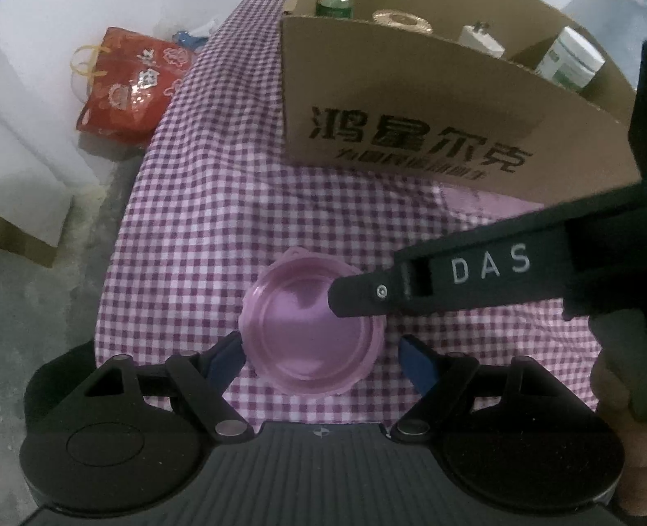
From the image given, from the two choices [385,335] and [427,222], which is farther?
[427,222]

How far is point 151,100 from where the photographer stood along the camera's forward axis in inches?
19.57

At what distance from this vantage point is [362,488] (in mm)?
44

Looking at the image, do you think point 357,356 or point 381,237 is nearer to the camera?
point 357,356

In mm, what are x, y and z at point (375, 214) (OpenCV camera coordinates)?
(31, -30, 183)

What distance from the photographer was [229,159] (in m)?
0.188

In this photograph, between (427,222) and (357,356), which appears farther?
(427,222)

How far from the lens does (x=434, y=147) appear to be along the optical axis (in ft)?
0.530

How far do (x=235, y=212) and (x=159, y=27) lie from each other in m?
1.045

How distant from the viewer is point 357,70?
11.6 cm

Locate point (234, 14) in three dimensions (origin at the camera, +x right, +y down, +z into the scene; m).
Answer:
(-0.101, -0.287, 0.257)

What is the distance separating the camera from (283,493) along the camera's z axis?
0.043 meters

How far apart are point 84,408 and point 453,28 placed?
39.7 centimetres

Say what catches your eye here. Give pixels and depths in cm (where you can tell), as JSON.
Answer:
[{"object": "brown box", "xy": [424, 118], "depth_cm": 14.0}, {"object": "small white plug", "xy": [481, 37], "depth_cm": 20.1}, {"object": "green label", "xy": [572, 57]}, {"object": "pink lid", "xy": [314, 324], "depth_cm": 13.6}, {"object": "red bag", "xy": [132, 93], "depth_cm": 45.9}, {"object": "green bottle", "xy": [333, 3], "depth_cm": 19.0}]

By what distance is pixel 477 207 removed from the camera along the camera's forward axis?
193 mm

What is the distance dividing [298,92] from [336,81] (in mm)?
19

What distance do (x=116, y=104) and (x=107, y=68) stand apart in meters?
0.101

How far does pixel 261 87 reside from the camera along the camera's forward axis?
21.5 cm
